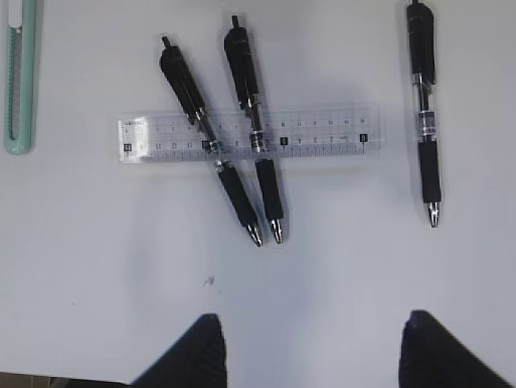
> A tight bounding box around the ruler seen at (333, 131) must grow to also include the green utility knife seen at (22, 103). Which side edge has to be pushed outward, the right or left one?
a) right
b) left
b)
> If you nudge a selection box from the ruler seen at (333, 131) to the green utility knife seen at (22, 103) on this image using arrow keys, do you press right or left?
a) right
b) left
b)
